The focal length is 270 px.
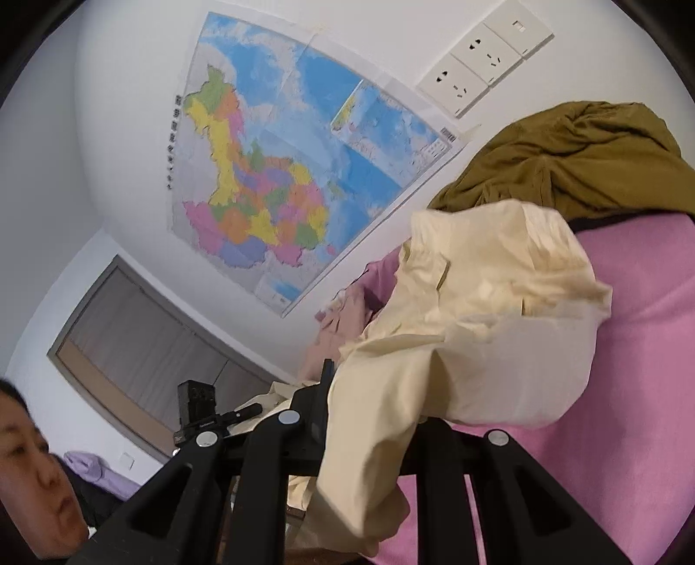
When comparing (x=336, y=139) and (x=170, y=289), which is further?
(x=170, y=289)

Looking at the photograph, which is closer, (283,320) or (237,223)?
(237,223)

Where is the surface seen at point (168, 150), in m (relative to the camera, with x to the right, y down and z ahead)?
(-0.545, -0.444, 0.580)

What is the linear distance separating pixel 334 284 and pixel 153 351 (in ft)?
4.344

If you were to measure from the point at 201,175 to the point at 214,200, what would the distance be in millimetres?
90

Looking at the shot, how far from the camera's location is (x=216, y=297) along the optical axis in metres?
1.198

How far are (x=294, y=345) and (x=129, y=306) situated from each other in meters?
1.166

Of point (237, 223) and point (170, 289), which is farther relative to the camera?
point (170, 289)

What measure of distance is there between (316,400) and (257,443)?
0.092 feet

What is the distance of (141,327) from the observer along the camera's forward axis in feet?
4.256

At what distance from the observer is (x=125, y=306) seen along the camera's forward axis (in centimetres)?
126.7

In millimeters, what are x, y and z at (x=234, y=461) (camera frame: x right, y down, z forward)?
(-34, 49, 63)

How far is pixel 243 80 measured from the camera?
37.8cm

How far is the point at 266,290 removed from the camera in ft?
3.168

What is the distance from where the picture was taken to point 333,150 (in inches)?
18.23

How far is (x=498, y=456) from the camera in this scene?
5.6 centimetres

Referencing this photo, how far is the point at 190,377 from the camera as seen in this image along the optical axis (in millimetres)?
1379

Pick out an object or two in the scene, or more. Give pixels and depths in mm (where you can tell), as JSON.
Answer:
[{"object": "olive-brown garment", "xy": [565, 161]}, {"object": "map", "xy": [282, 165], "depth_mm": 527}]
